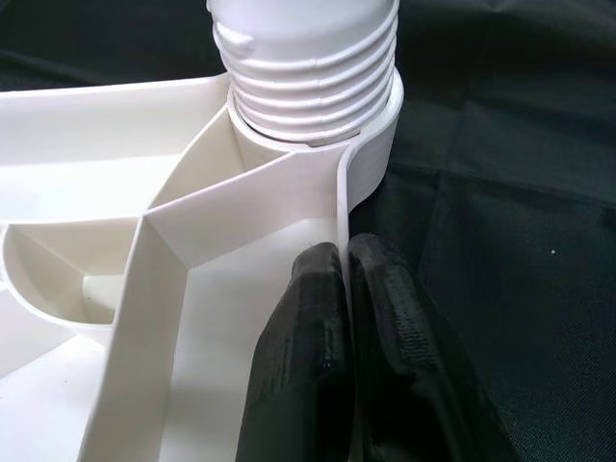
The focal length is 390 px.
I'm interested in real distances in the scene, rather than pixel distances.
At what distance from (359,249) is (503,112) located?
0.120 meters

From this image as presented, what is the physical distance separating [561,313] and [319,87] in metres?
0.103

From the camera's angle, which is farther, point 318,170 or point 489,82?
point 489,82

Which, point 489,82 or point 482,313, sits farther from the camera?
point 489,82

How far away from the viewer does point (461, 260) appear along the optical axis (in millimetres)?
137

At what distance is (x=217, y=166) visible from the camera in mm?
147

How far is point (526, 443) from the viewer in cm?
10.6

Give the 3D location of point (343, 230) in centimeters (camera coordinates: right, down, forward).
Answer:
(0.8, 0.0, 10.0)

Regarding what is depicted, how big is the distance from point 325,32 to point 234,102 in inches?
2.00

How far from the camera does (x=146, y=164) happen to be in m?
0.183

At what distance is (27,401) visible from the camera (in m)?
0.136

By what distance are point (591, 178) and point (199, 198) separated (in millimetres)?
140

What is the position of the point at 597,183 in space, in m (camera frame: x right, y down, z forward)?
(0.105, -0.017, 0.143)

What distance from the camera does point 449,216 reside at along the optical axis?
14.6cm

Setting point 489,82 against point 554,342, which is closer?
point 554,342

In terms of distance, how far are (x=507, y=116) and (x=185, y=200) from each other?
13.3 centimetres

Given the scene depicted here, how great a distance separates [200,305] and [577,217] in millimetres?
138

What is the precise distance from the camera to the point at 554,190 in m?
0.145

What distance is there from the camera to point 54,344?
14.2 centimetres

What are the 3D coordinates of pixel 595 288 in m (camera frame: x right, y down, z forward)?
(0.092, 0.019, 0.127)

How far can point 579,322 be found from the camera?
12.2 cm
